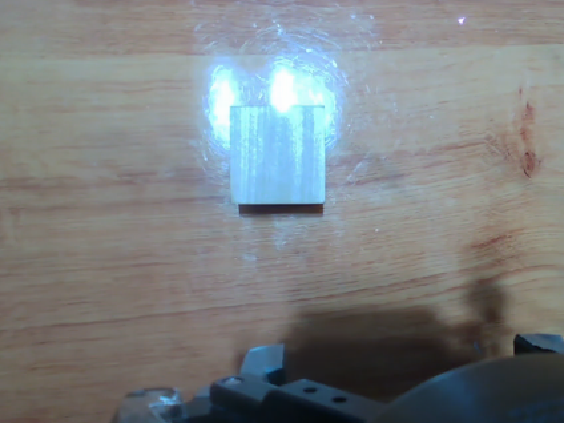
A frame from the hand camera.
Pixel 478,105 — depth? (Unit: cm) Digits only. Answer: 41.7
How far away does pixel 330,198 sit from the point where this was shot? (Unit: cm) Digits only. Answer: 42.0
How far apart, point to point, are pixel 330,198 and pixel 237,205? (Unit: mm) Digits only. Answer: 66
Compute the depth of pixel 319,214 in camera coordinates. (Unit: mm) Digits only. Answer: 421
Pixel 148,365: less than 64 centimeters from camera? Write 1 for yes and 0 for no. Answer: 1
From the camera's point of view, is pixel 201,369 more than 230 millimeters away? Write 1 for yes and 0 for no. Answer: 1
